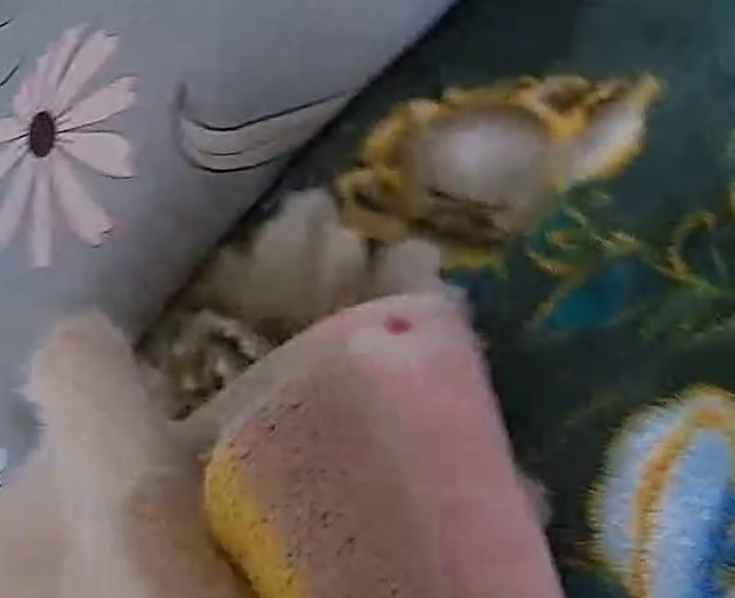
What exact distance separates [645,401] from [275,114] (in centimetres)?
16.9

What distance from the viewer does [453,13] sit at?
27.6cm

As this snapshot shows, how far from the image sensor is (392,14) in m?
0.258

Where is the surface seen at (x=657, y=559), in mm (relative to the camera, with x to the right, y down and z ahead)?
(86, 71, 182)

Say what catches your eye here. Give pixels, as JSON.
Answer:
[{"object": "yellow band", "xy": [274, 563]}]

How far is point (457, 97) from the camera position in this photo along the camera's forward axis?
26.4 centimetres

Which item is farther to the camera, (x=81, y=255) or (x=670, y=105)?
(x=81, y=255)

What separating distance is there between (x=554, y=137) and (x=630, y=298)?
0.211ft

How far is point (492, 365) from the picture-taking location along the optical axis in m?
0.229

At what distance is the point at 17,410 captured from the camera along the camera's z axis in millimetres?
318

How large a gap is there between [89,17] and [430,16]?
0.619 feet

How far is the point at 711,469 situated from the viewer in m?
0.180

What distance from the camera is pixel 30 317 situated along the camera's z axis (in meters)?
0.315

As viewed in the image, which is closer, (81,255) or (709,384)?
(709,384)

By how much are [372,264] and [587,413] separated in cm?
10.0

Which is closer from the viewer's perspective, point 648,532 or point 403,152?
point 648,532

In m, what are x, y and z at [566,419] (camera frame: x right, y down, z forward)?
(0.062, 0.035, 0.209)

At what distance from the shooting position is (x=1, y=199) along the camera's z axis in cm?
35.0
